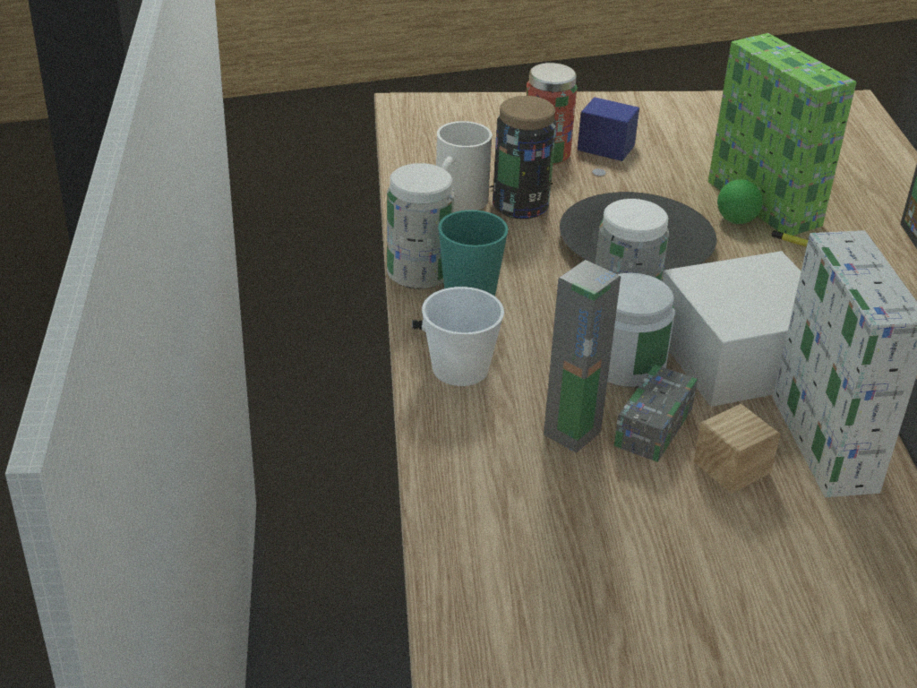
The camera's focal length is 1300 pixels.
- Quick check: how far is the box at (847, 362) from the block at (608, 128)? Round it. Reply in plain English.
- Around 0.7m, point to point.
- Which of the block at (608, 128) and the box at (847, 362) is at the front, depth-wise? Reply in plain English.
- The box, it seems.
- what depth is the ball at (740, 202) at
Round it. Reply in plain English.
- Roughly 1.6m.
- Which has the larger distance to the camera, point (457, 520) or point (443, 279)? Reply in plain English.
- Point (443, 279) sits farther back.
